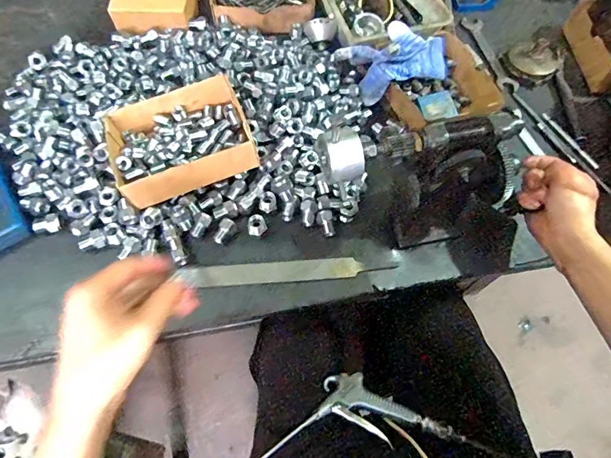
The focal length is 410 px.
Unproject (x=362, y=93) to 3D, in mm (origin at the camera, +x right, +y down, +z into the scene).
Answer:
(84, -203, 593)

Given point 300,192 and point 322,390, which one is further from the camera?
point 322,390

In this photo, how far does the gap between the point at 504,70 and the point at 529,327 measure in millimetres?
742

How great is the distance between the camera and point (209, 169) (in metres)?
0.470

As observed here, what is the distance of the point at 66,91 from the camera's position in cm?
56.8

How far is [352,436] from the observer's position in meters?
0.538

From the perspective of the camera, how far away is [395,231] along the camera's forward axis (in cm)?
51.4

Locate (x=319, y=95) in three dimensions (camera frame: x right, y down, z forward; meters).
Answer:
(0.020, -0.196, 0.580)

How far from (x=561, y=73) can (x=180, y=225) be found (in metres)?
0.628

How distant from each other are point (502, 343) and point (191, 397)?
2.673 ft

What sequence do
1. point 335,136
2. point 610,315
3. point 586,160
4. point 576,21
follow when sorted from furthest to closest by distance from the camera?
point 576,21
point 586,160
point 610,315
point 335,136

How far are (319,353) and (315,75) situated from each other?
402 mm

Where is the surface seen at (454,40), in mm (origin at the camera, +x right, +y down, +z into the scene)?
(226, -288, 603)

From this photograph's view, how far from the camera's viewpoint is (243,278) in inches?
19.54

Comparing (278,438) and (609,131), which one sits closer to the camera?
(278,438)

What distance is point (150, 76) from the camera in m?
0.587

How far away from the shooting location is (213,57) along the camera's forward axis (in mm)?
596

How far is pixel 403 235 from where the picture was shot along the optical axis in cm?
51.2

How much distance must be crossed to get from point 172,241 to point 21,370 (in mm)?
204

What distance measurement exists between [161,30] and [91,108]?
179 millimetres

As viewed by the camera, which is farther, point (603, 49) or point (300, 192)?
point (603, 49)

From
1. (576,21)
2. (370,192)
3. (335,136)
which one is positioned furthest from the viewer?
(576,21)

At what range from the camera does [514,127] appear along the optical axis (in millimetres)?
382
